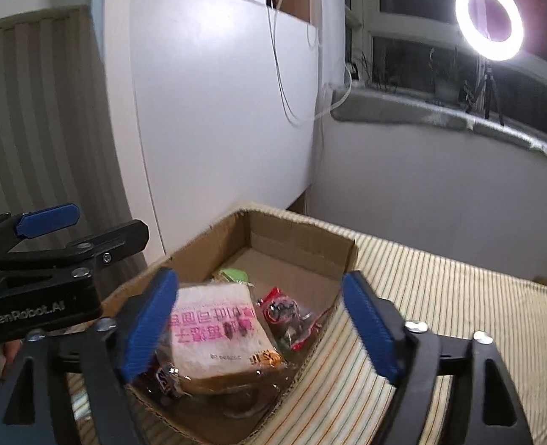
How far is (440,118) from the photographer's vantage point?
22.04 inches

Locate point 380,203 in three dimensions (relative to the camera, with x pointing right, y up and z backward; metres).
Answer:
(0.335, 0.055, -0.770)

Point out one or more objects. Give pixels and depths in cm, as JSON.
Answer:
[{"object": "red wrapper", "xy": [280, 308], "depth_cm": 25.7}]

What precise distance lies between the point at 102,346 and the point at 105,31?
27.2 cm

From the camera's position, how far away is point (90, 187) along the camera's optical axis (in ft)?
1.030

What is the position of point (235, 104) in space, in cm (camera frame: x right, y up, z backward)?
(-6.3, 19.7, -40.2)

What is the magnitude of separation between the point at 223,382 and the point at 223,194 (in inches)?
13.43

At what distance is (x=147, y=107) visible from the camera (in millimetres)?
257

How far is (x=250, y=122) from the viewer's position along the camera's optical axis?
45.8 cm

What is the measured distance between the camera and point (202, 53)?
299 mm

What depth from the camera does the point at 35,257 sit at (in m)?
0.075

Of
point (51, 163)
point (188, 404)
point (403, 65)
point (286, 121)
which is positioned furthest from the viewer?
point (403, 65)

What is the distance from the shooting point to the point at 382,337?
0.250 feet

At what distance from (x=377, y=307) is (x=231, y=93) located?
15.67 inches

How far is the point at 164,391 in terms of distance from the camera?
17.1 centimetres

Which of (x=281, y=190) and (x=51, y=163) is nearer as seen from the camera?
(x=51, y=163)

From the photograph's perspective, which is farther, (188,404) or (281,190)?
(281,190)

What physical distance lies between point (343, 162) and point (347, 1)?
3.209 feet
